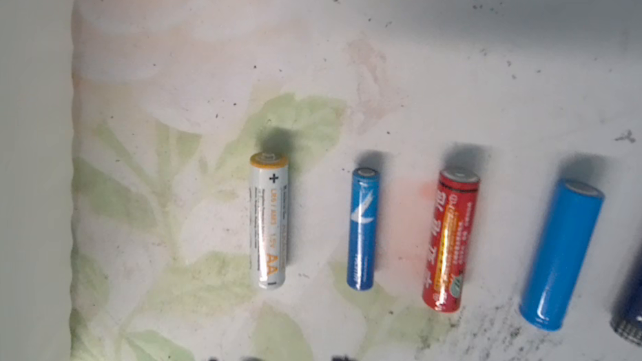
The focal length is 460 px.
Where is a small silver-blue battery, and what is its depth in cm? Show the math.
Location: (365, 178)
Opposite edges: (359, 290), (366, 167)
Apparent span = sqrt((366 - 359)^2 + (290 - 167)^2) = 123 px
True span: about 4.6 cm
Depth = focal length * true span / apparent span = 460 * 4.6 / 123 = 17.2 cm
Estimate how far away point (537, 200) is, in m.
0.165
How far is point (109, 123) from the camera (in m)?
0.189
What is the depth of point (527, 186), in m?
0.164
